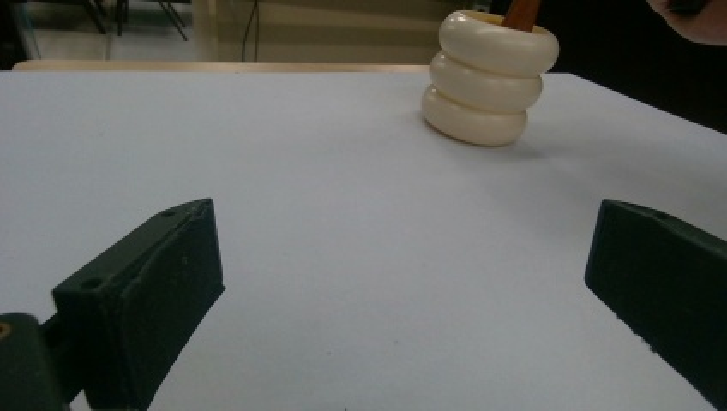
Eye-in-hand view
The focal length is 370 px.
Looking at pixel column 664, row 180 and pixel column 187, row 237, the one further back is pixel column 664, row 180.
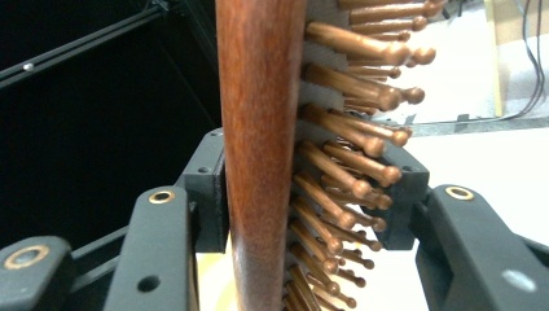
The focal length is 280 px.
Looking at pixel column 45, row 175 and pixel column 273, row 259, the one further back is pixel column 45, row 175.
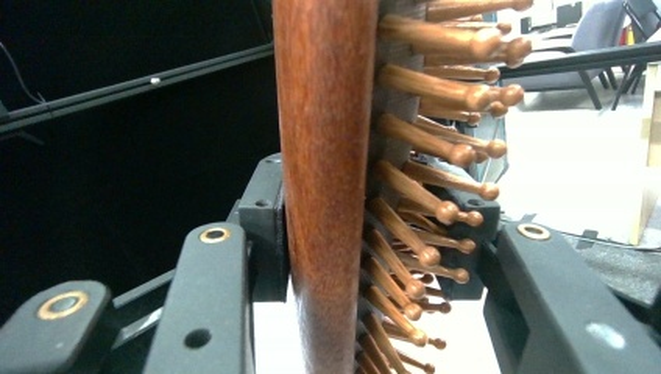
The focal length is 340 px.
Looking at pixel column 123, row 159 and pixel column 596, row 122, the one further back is pixel column 596, row 122.
